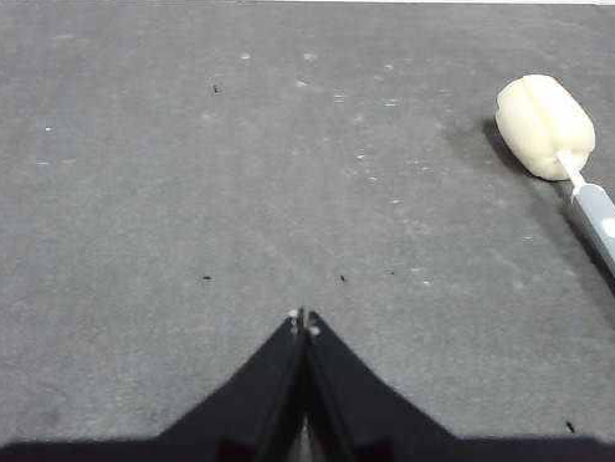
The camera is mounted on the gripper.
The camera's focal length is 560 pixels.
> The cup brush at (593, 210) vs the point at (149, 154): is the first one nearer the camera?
yes
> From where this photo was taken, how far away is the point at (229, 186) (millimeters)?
Close to 368 mm.
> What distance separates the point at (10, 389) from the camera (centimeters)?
Depth: 24.0 cm.
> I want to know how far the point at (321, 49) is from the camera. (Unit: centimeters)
Maybe 57.9 cm.
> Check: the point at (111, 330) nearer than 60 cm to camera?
yes
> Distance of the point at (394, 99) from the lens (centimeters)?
Roughly 49.1 cm from the viewpoint.
